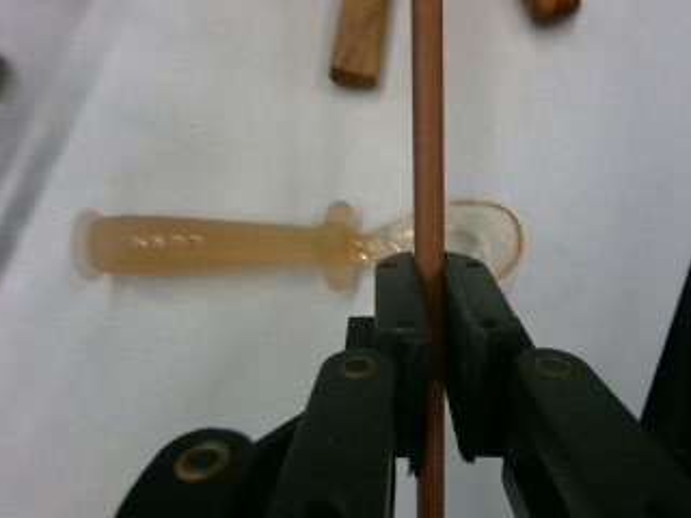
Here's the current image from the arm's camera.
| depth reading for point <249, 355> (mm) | 149 |
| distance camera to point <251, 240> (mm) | 145 |
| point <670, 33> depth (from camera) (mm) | 154 |
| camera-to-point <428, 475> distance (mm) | 93 |
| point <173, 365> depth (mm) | 150 |
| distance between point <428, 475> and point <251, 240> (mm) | 85 |
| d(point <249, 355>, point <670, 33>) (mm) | 181 |
